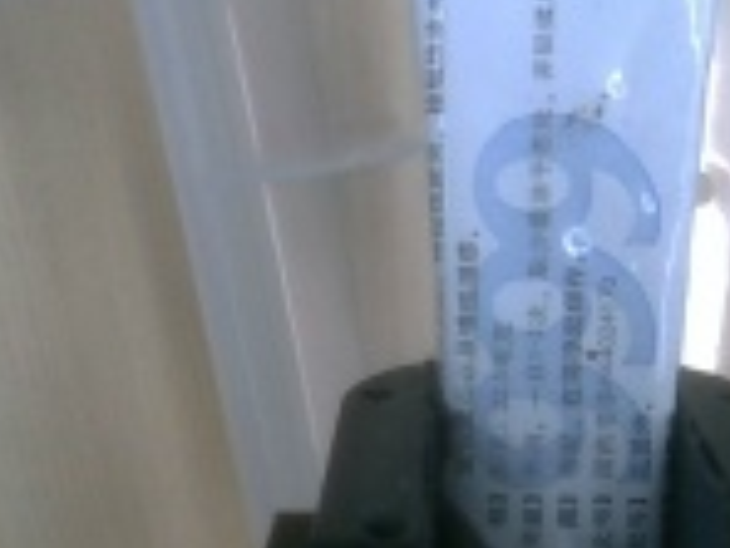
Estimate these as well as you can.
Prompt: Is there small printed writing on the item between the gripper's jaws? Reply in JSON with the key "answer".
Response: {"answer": "yes"}

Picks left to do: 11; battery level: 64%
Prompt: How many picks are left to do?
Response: 11 picks

Prompt: What's the z-distance of the white ointment tube near (x=549, y=402) from the camera in centimeters? Roughly is fine.
Response: 8

Prompt: closer to camera: the spot at pixel (x=106, y=269) or the spot at pixel (x=643, y=446)?
Response: spot at pixel (x=643, y=446)

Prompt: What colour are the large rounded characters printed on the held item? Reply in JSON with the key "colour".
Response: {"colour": "blue"}

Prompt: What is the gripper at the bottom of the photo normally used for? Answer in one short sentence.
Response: It is used to grasp and hold objects.

